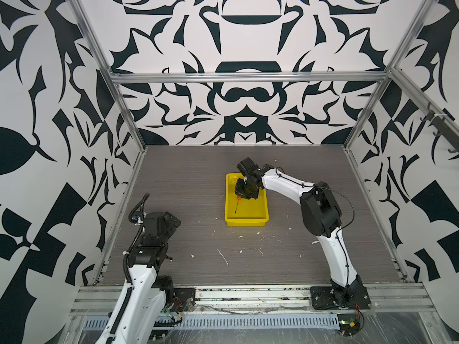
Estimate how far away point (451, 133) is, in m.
0.649
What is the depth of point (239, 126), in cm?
117.8
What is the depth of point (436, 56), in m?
0.732
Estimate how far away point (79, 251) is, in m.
0.784
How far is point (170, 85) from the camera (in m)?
1.008
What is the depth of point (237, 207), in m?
0.949
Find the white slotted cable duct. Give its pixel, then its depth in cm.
(295, 321), 71.6 cm
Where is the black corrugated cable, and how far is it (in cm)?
(128, 279), 51.8 cm
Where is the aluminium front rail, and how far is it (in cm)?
(388, 298), 77.2 cm
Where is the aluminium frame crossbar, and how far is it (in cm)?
(376, 77), 96.5 cm
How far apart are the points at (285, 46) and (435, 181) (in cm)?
72.8
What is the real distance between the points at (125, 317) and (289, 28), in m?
1.017
